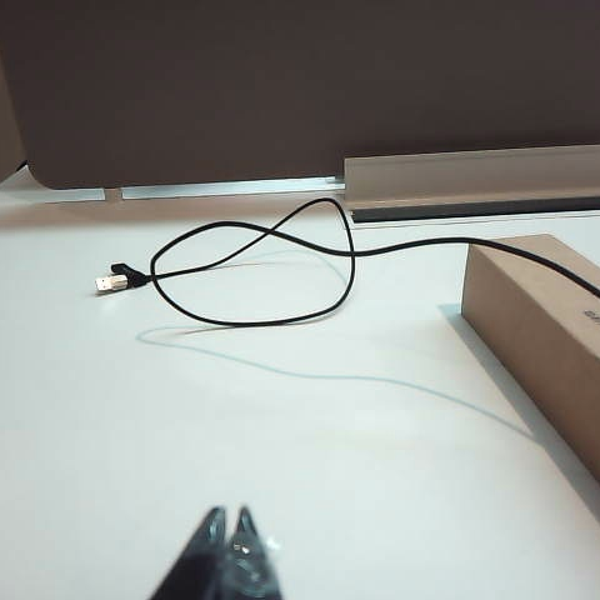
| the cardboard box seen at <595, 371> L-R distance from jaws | right: 17.0 centimeters |
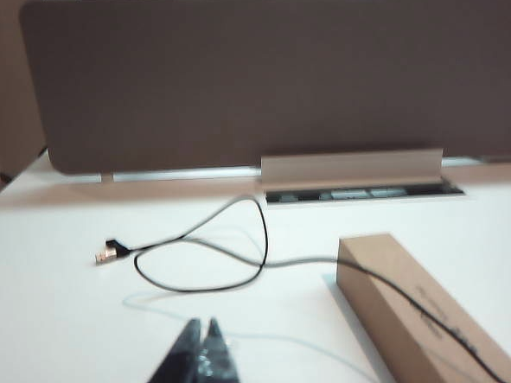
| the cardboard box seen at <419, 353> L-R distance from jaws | right: 15.6 centimeters |
